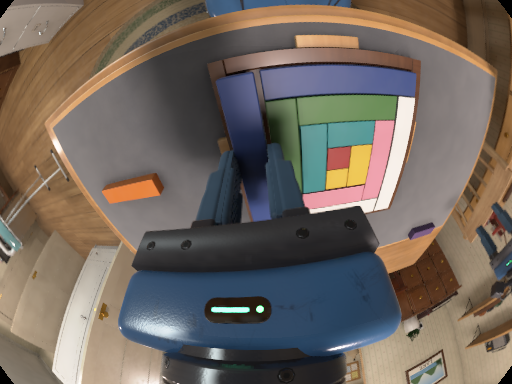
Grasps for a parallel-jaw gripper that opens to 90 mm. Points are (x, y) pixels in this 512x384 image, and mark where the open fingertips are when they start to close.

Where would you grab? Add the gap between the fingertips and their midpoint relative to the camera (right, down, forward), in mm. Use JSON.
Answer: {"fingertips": [[123, 173], [139, 200]], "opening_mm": 48, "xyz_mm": [-171, -6, 216]}

